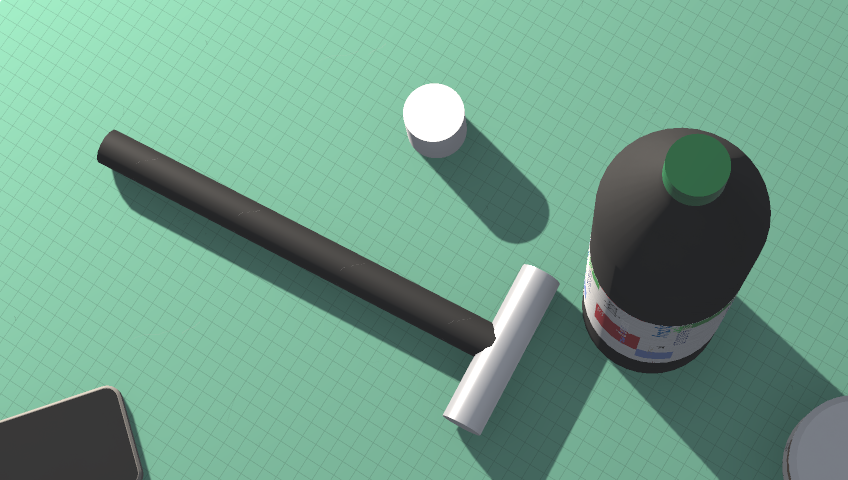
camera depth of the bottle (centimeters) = 76.1
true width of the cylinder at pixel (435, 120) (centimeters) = 3.9
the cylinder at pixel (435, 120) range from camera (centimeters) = 102.5
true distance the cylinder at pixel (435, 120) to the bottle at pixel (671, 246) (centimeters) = 29.8
